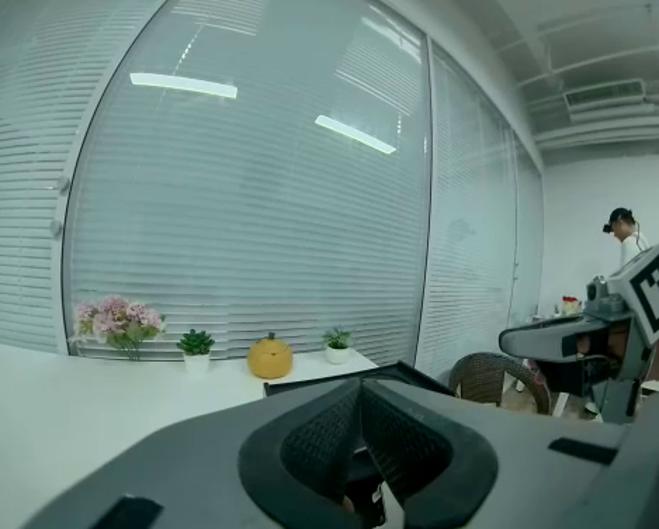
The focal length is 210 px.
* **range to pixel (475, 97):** 102 centimeters
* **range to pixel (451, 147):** 85 centimeters
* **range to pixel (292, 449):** 6 centimeters
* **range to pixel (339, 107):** 59 centimeters
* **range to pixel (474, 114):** 99 centimeters
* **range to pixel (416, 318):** 75 centimeters
